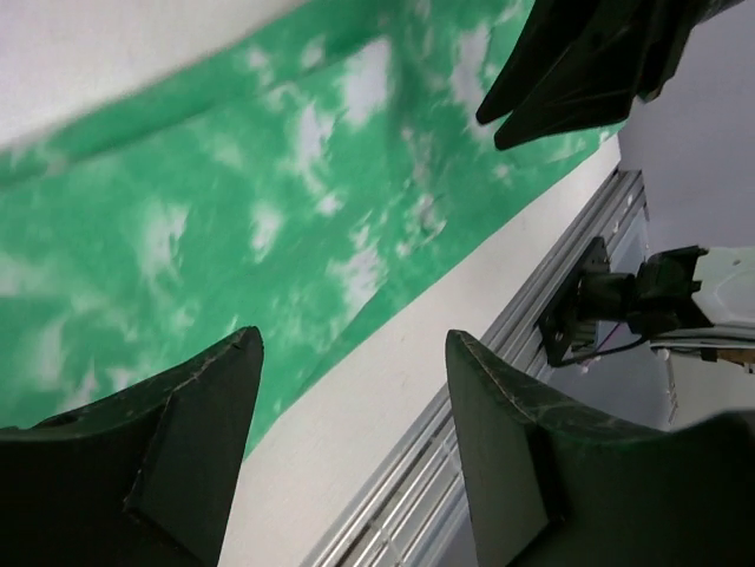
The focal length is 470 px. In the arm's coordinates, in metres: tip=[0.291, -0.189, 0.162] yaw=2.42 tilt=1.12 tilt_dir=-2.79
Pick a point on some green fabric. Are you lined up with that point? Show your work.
Green fabric: pixel (289, 188)
Going straight down, the gripper lands at: (193, 325)
Offset right in the image ≈ 0.052 m
Offset up in the image ≈ 0.078 m
Image right, in the arm's axes = (cos(yaw), sin(yaw)) = (cos(2.42), sin(2.42)) = (-0.751, 0.661)
Image up, in the arm's axes = (-sin(yaw), cos(yaw)) = (-0.661, -0.751)
Move = offset right × image right + offset up × image up = 0.052 × (-0.751, 0.661) + 0.078 × (-0.661, -0.751) = (-0.091, -0.024) m
Target = tip + move = (0.291, -0.189) + (-0.091, -0.024) = (0.200, -0.213) m
Distance to move = √((-0.091)² + (-0.024)²) = 0.094 m
Lined up (within 0.02 m)? 0.094 ≥ 0.02, so no
